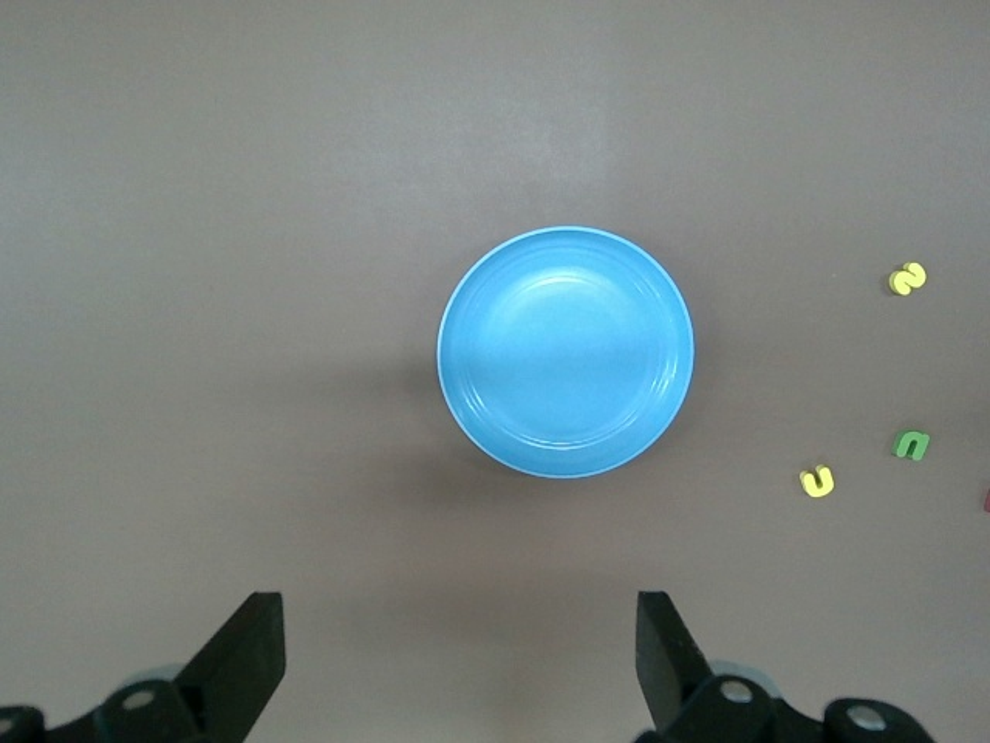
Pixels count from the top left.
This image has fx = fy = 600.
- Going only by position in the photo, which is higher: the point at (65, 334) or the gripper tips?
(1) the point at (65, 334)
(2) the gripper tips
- (1)
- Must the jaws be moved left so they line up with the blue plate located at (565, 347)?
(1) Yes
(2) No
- (2)
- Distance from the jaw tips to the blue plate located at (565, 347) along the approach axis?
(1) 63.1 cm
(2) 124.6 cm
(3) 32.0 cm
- (3)
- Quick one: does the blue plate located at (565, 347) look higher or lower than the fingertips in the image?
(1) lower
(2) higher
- (2)
